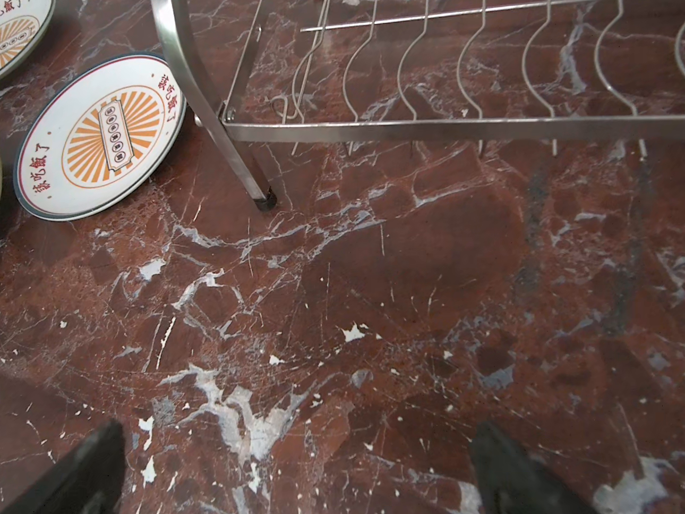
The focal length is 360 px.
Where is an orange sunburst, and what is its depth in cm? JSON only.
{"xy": [85, 164], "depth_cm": 33.3}
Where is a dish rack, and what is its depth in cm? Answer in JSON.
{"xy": [563, 24], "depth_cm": 26.4}
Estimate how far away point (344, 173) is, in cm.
26.2
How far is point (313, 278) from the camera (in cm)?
23.5
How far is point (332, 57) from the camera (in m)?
0.314
